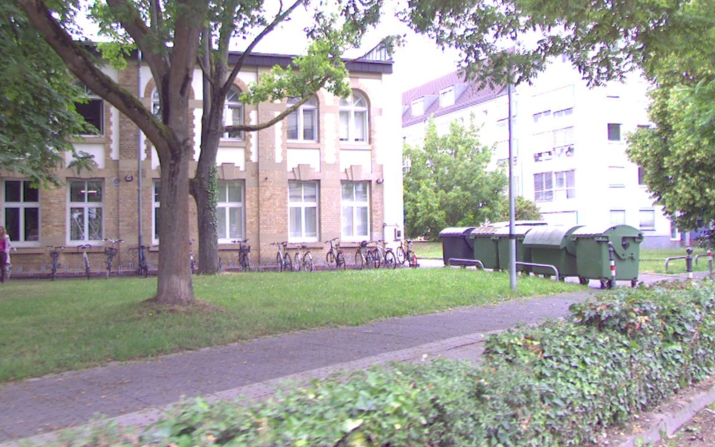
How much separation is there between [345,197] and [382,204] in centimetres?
150

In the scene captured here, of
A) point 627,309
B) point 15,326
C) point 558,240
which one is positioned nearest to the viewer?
point 627,309

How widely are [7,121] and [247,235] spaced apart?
981 cm

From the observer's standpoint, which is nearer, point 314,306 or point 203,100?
point 314,306

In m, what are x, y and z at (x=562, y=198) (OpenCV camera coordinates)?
(15.44, -1.85, 49.22)

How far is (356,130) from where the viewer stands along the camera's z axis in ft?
80.5

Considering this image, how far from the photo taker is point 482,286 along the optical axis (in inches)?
515

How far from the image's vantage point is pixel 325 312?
9.27 metres

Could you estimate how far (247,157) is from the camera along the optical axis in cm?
2215

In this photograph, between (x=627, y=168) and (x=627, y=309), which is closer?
(x=627, y=309)

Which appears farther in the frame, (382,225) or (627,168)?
(627,168)

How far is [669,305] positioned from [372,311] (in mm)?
4616

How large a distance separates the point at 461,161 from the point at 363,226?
16.1 m

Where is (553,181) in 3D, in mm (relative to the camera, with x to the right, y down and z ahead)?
(14962, -3118, 49872)

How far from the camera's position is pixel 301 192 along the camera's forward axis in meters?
23.2

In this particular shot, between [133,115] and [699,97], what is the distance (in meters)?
15.6

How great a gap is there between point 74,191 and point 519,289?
17678 mm

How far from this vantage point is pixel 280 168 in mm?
22625

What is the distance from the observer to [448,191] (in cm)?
4014

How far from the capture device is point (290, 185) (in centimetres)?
2346

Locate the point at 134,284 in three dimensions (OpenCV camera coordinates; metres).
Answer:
(-5.31, 1.39, 14.04)

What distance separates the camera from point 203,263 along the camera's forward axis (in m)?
15.8

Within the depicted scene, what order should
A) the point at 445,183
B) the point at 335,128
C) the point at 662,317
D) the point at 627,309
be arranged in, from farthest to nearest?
the point at 445,183 → the point at 335,128 → the point at 662,317 → the point at 627,309
